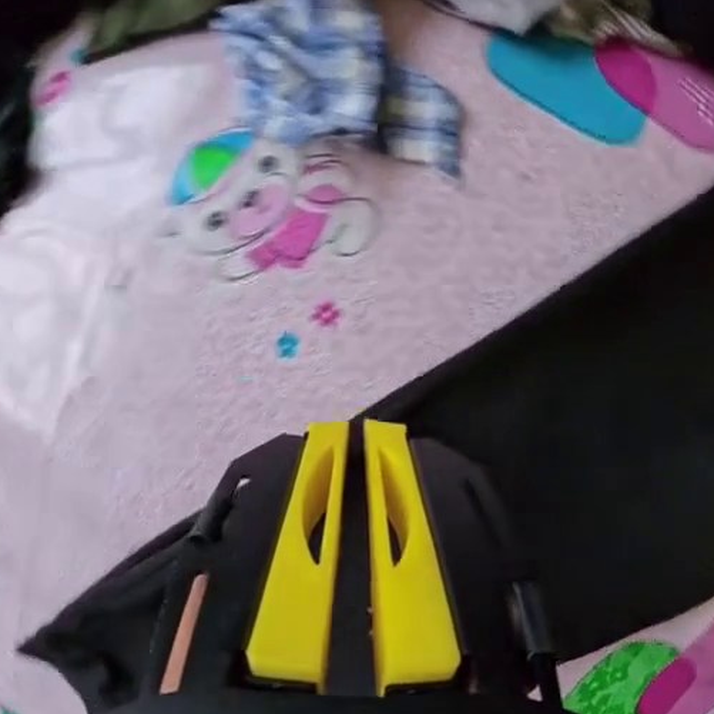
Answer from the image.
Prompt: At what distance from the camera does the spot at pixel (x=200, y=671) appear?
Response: about 4.9 cm

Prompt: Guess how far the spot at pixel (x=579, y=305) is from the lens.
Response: about 23.5 cm

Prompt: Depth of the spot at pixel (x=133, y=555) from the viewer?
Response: about 24.2 cm

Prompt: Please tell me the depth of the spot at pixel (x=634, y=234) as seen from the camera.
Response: about 23.9 cm

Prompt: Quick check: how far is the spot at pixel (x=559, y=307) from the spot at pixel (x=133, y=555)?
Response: about 34.1 cm

